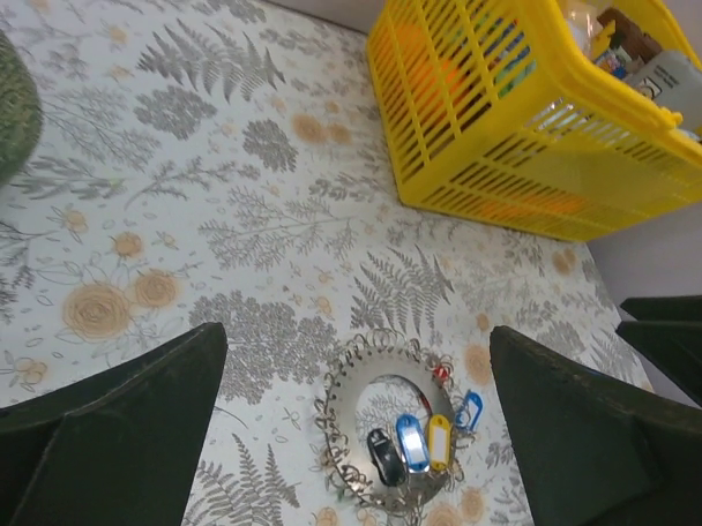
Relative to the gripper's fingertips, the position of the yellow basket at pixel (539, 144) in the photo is higher.
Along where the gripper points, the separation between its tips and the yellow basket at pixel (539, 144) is 0.286 meters.
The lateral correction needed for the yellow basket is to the right.
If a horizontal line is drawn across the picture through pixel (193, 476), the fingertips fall above it.
